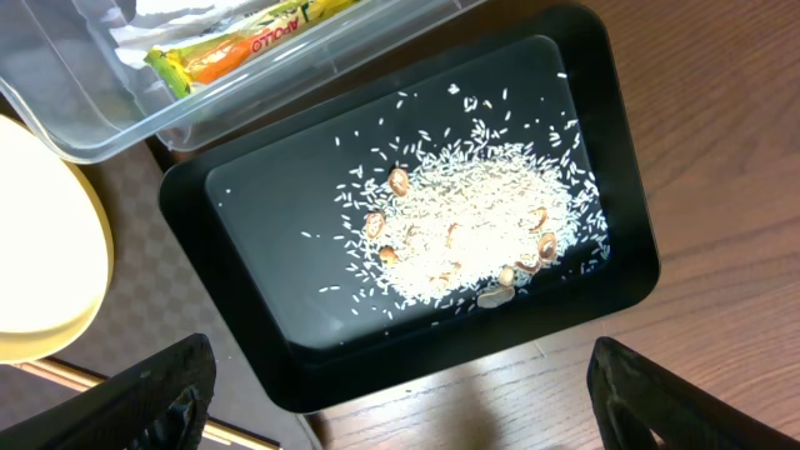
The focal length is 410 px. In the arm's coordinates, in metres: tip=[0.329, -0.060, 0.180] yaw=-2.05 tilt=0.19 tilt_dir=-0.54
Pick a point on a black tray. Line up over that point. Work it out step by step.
Black tray: at (326, 356)
Going straight down, the gripper lands at: (394, 208)
Gap right in the picture: about -0.052 m
Gap up in the picture: about -0.121 m
Picture right, in the arm's axes = (cos(yaw), sin(yaw)) = (cos(-2.05), sin(-2.05)) = (-0.461, -0.887)
Picture up, in the arm's axes = (-sin(yaw), cos(yaw)) = (0.887, -0.461)
Move = gap right * picture right + gap up * picture up = -0.052 * (-0.461, -0.887) + (-0.121) * (0.887, -0.461) = (-0.083, 0.102) m
Target = tip + move = (0.329, -0.060) + (-0.083, 0.102) = (0.246, 0.042) m
Distance to move = sqrt((-0.083)^2 + 0.102^2) = 0.132 m
Lined up already (within 0.02 m)? 0.132 >= 0.02, so no
